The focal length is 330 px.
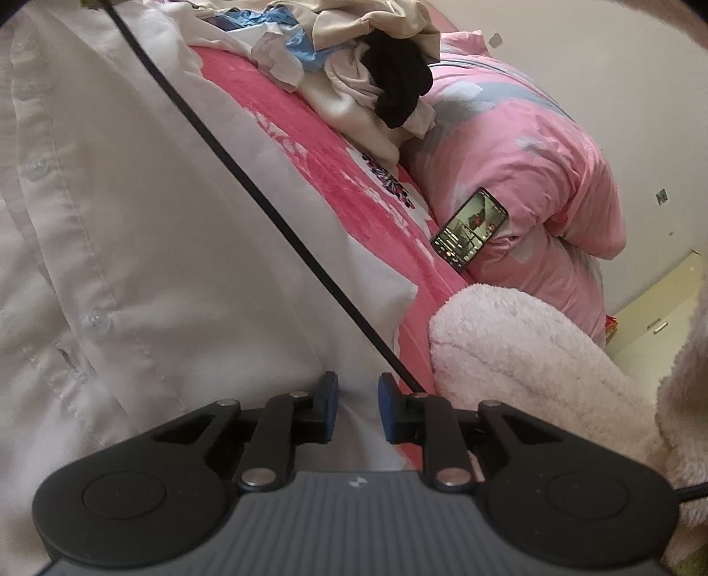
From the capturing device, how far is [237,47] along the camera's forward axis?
0.356 metres

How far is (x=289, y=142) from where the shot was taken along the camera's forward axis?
28.4 centimetres

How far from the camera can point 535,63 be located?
1.104 m

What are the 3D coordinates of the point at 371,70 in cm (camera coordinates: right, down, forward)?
(2.7, -40.9, 47.7)

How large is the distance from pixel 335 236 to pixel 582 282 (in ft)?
2.676

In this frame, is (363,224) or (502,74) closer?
(363,224)

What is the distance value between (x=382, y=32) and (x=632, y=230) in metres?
1.774

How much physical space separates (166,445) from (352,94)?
0.567 m

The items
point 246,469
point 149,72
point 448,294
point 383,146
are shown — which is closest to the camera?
point 246,469

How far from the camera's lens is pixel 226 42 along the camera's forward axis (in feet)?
1.083

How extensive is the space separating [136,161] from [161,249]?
0.187 ft

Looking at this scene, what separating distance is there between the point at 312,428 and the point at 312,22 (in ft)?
2.034

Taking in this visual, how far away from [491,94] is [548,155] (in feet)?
0.755

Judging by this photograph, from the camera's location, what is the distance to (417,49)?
503 millimetres

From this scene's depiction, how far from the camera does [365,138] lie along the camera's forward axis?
0.535m

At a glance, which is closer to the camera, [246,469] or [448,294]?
[246,469]

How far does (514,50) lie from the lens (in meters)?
1.094

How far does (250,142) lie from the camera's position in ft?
0.638

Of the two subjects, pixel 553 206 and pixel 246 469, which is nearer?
pixel 246 469

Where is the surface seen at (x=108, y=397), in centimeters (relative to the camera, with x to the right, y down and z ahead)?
(-7.4, 2.8, 7.6)

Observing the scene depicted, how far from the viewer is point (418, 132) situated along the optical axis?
0.614m

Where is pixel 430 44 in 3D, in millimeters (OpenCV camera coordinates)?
(152, -533, 515)

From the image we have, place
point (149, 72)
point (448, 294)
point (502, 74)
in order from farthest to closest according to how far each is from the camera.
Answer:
1. point (502, 74)
2. point (448, 294)
3. point (149, 72)
